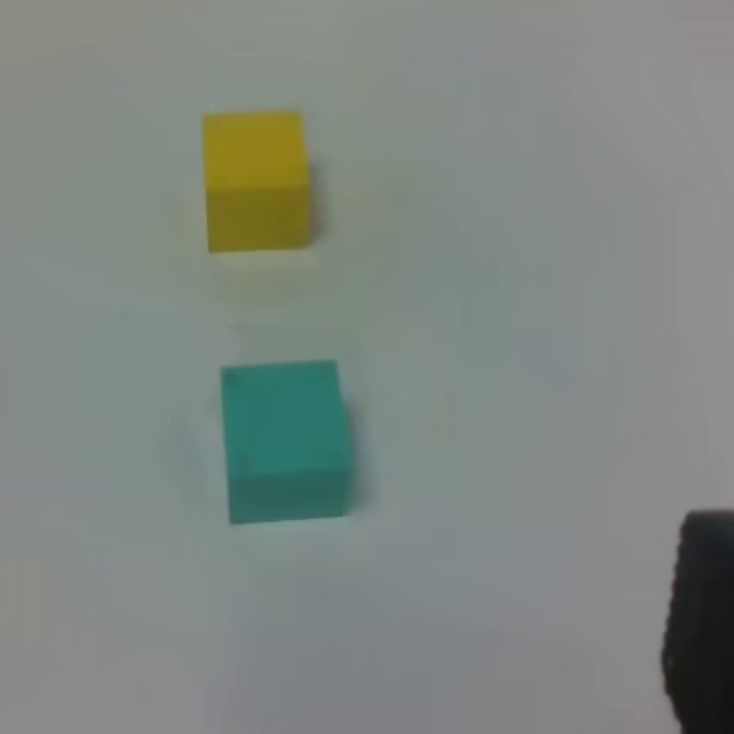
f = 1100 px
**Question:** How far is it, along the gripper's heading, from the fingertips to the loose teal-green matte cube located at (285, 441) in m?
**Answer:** 0.203 m

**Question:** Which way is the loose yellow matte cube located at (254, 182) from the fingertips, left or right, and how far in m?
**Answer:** 0.015 m right

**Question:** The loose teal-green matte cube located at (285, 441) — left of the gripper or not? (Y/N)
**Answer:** N

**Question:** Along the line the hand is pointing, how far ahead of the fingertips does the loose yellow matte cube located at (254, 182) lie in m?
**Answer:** 0.294 m

